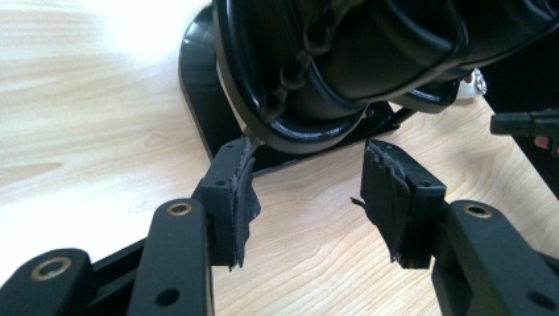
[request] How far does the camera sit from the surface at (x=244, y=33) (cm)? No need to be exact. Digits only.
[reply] 17
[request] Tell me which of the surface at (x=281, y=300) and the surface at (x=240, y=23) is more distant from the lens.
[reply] surface at (x=281, y=300)
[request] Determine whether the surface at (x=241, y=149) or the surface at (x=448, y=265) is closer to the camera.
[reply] surface at (x=448, y=265)
